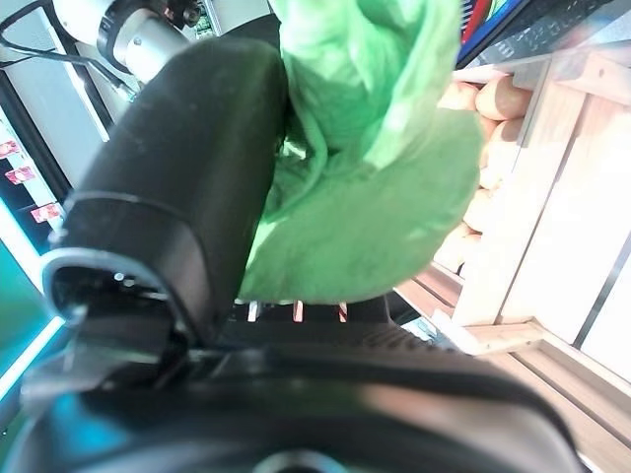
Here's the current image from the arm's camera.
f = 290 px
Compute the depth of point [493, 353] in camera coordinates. about 14.5 inches
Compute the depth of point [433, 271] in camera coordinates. about 20.7 inches
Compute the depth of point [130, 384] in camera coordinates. about 2.0 inches
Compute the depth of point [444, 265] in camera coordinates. about 21.4 inches
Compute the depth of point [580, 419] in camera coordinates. about 11.2 inches
